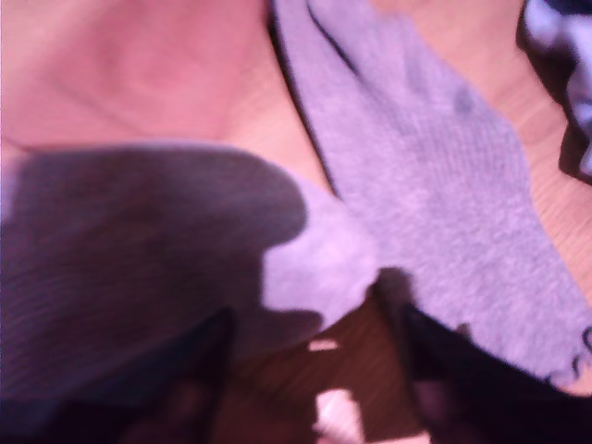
What distance separates the surface at [266, 315] from the camera? Give it in millimeters.
151

Estimate how far from the lens the surface at [468, 390] is. Give it in millimeters.
86

Camera distance of the surface at [356, 383]? Give it in millimeters.
160

What distance separates the surface at [407, 396] from the camera? Give it in millimeters.
162

Taking 200 mm as the threshold, is the surface at [454, 387] beyond it from the camera?
No

camera to the surface at [485, 291] distance pls
Give it in millimeters.
171

How far does the surface at [381, 193] lie from the point of view of this shot? Give it in millimeters.
174

How far do you reckon the surface at [468, 390] is from the surface at [381, 193]? Give it in millimeters.
99

